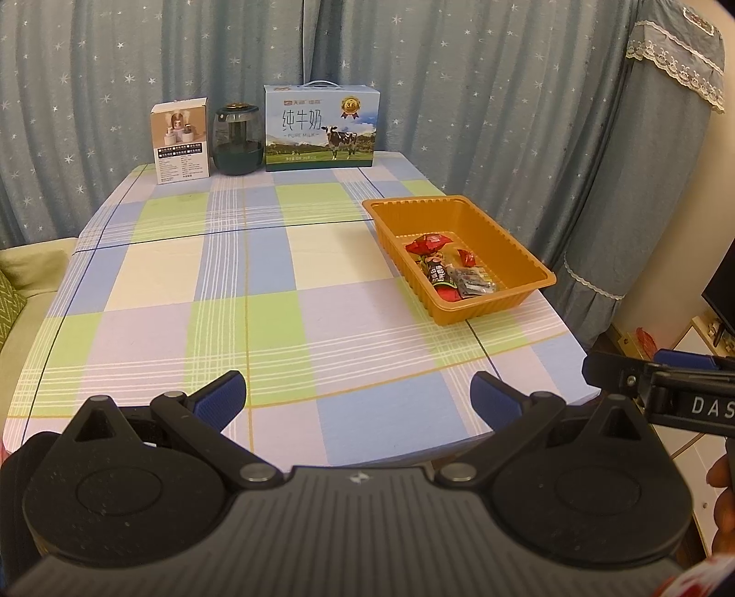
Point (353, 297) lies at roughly 47 centimeters from the camera.
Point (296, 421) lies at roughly 33 centimeters from the camera.
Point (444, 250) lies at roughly 59 centimeters from the camera.
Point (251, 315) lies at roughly 43 centimeters from the camera.
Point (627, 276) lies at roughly 113 centimeters from the camera.
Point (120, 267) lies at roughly 47 centimeters from the camera.
